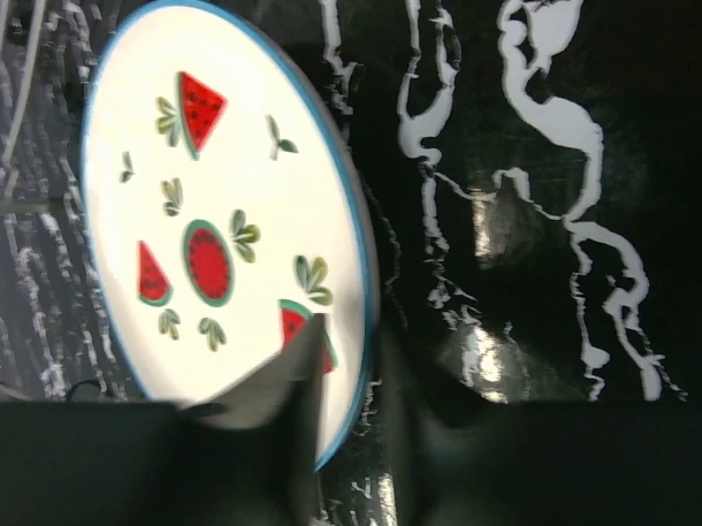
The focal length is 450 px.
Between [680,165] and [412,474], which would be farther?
[680,165]

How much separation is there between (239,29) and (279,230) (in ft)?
0.24

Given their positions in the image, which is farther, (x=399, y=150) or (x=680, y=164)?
(x=399, y=150)

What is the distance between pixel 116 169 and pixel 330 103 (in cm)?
13.0

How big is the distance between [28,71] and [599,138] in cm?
39.2

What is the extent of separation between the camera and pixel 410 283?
171 mm

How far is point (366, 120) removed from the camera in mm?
170

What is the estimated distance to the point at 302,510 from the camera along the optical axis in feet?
0.28

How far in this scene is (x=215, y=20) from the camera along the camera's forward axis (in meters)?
0.17

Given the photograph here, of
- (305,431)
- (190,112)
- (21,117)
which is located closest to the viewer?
(305,431)

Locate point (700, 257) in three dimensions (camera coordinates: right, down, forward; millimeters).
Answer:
(91, -2, 115)

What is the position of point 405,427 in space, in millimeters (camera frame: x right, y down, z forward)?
(9, 27, 74)

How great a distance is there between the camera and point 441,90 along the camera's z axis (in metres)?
0.15

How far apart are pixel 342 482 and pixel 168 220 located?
0.506ft

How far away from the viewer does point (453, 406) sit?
0.246 feet

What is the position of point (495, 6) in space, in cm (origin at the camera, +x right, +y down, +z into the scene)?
(4.4, -7.8, 13.5)

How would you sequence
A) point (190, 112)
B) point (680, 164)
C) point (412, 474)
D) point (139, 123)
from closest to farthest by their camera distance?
point (412, 474) < point (680, 164) < point (190, 112) < point (139, 123)

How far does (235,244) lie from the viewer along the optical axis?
0.656 ft

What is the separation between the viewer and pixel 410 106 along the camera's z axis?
15.8 centimetres

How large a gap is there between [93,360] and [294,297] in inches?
10.75

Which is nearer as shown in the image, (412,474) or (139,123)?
(412,474)

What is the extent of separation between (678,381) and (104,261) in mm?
277

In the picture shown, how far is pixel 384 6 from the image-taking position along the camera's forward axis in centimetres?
15.7
